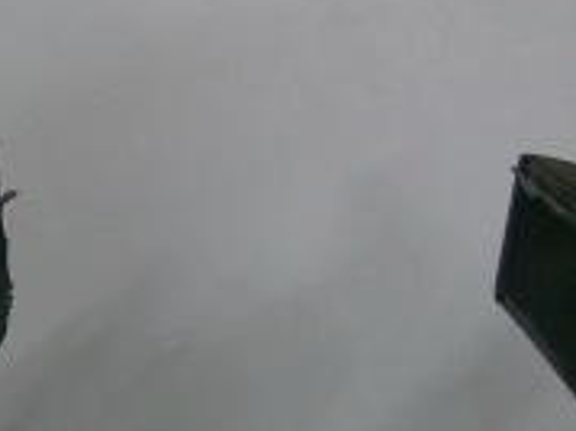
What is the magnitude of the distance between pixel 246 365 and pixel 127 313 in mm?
24

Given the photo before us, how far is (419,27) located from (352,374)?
0.086m

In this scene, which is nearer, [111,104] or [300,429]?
[300,429]

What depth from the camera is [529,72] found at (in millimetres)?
166

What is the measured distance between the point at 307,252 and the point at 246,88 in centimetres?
4.1

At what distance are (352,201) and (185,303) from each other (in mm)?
40

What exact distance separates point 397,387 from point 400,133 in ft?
0.181

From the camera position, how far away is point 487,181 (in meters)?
0.150

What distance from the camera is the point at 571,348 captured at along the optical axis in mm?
92

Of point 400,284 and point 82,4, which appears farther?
point 82,4

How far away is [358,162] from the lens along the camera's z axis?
0.148m

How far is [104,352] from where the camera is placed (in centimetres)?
12.2

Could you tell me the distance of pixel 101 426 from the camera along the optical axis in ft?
0.382

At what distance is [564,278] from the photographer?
0.092 metres

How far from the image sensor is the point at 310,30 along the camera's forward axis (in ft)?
0.540

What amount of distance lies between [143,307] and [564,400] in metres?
0.077

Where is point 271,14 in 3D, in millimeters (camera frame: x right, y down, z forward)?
(-4, -48, 165)

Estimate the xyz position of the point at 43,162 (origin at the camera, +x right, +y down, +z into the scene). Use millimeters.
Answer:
(-50, -11, 139)

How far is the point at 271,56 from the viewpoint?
15.9 centimetres

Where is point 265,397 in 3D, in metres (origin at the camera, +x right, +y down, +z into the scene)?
(-0.004, 0.032, 0.123)
